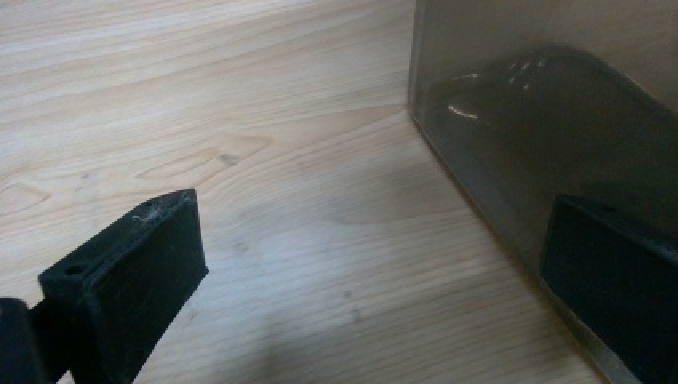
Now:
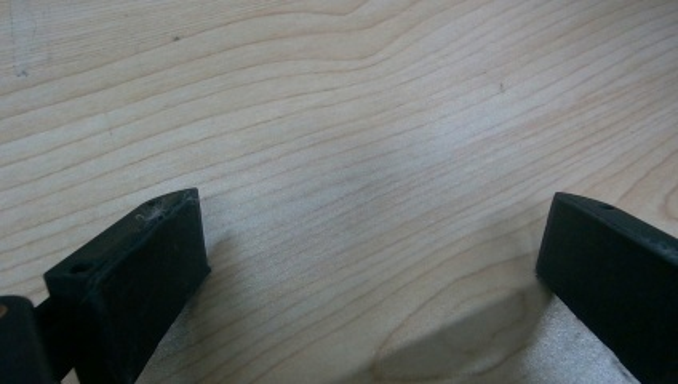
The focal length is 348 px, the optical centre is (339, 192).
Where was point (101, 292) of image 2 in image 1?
on the gripper
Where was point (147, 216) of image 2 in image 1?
on the gripper
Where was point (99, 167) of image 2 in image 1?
out of view
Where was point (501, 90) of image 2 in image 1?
out of view
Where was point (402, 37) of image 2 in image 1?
out of view
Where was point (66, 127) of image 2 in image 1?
out of view
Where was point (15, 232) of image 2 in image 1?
out of view
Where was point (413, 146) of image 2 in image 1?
out of view
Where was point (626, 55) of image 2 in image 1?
out of view
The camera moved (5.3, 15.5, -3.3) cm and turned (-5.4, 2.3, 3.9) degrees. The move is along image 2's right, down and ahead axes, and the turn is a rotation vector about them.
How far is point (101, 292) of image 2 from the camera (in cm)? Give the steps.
In image 1: it moves with the camera, so can't triangulate
Depth by eye ~ 5.5 cm
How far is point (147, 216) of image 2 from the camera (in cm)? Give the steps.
In image 1: it moves with the camera, so can't triangulate
Depth by eye ~ 7.0 cm
